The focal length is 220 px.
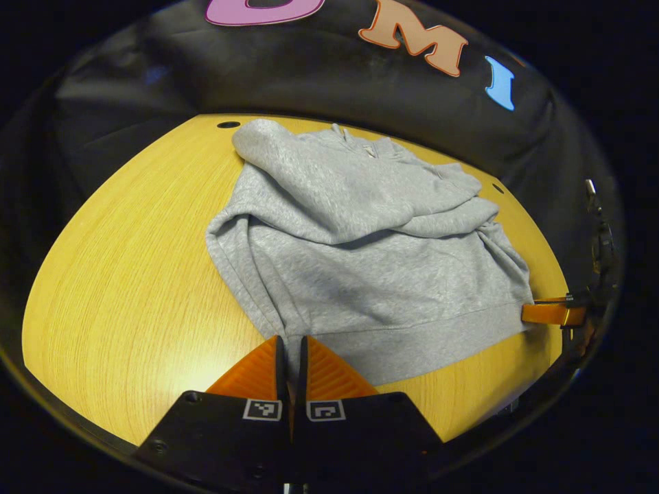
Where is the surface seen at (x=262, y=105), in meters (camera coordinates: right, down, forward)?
(-0.147, -0.401, 0.419)

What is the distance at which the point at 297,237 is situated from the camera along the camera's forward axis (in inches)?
7.62

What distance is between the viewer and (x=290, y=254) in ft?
0.576

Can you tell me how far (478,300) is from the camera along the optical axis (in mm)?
190

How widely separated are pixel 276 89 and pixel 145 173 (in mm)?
376

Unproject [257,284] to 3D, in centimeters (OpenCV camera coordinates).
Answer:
(-5.2, 3.1, 15.0)

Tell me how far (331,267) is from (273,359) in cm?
9.5

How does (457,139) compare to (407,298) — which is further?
(457,139)

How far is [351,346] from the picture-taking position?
0.462 feet

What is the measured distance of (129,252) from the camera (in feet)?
0.472

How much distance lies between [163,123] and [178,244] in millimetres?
491

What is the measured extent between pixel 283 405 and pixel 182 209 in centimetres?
22.4

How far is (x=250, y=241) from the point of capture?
0.175 metres

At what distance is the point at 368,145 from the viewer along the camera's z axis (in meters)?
0.376

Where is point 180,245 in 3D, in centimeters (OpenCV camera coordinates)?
(-13.3, -0.2, 16.6)

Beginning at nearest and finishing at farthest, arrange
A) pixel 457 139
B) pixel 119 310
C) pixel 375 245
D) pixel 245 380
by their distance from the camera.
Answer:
pixel 245 380 < pixel 119 310 < pixel 375 245 < pixel 457 139

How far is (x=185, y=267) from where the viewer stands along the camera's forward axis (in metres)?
0.154

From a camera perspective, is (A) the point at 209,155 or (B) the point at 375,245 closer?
(B) the point at 375,245

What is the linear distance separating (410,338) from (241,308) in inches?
5.27

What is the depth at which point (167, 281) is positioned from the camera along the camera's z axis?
0.141m

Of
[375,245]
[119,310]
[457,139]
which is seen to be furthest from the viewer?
[457,139]

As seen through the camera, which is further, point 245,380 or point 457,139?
point 457,139

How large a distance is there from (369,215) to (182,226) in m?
0.183
